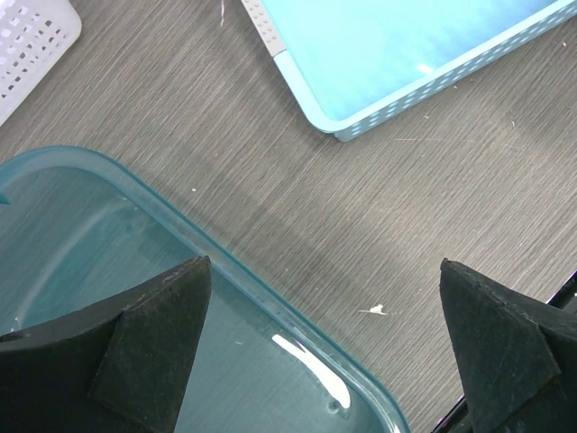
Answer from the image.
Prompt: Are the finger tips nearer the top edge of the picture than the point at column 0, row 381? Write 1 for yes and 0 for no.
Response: 1.

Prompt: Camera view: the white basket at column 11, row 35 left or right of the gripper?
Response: Left.

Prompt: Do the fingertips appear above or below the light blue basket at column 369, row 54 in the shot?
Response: Below.

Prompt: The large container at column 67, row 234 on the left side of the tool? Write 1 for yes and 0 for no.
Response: 1

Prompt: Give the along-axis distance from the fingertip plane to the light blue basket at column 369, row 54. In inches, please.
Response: Roughly 9.3 inches.

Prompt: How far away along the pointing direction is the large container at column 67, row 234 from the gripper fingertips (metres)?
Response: Roughly 0.131 metres.

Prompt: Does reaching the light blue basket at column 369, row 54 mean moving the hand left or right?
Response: Right.

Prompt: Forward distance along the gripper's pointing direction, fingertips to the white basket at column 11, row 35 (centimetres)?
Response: Roughly 20.2 centimetres.

